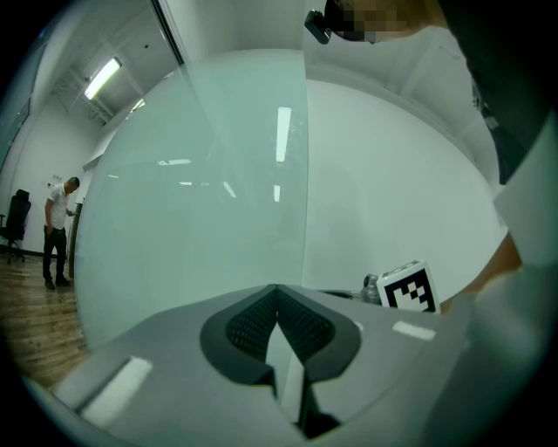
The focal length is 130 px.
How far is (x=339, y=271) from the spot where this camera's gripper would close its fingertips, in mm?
351

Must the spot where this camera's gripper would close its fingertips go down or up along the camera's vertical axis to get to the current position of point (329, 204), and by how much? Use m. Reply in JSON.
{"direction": "up", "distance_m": 0.108}

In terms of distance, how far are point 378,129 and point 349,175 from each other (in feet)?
1.216

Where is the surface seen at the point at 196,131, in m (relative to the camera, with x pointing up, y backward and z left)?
(0.406, -0.474, 0.370)

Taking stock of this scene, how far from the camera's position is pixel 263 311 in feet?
0.272

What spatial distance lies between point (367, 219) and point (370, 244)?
90 mm

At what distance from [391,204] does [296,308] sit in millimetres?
567

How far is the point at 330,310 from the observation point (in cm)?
6.1

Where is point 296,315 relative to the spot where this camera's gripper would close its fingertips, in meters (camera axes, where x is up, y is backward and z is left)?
(-0.010, 0.034, -0.005)

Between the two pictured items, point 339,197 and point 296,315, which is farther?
point 339,197

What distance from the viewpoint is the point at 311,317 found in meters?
0.064

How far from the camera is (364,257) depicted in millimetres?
387

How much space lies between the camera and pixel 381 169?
1.477 ft

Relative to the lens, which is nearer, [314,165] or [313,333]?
[313,333]

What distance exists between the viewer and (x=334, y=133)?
47.7cm

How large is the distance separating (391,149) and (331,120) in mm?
314

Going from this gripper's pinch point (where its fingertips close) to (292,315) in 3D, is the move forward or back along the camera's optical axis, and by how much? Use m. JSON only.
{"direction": "back", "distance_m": 0.030}

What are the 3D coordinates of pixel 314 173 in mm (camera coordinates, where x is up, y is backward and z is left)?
(170, -448, -130)

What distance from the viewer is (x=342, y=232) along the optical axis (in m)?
0.411

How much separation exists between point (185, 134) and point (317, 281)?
32.01 inches

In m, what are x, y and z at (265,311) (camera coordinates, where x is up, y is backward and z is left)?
(-0.066, -0.084, 0.009)

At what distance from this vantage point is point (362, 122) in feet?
1.615

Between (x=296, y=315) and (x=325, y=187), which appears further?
(x=325, y=187)

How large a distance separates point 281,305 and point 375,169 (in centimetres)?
60.3

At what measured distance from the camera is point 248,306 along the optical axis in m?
0.070
